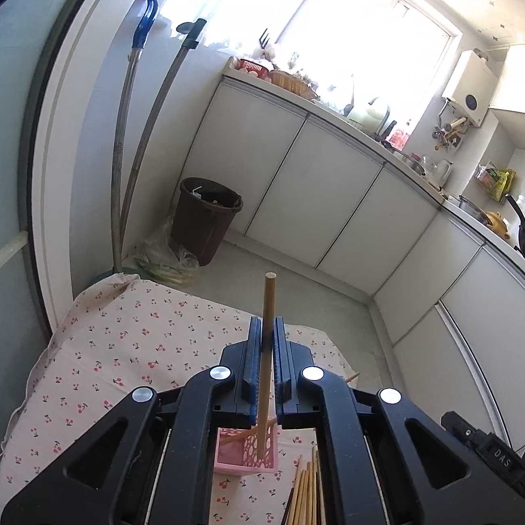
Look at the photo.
The segment joining the pink lattice holder near (235, 458) and the dark brown bin near (199, 226) has a length of 0.758 m.
The breadth of the dark brown bin near (199, 226) is about 0.215 m.
As far as I can tell, the pink lattice holder near (235, 458) is 0.274 m from the camera.
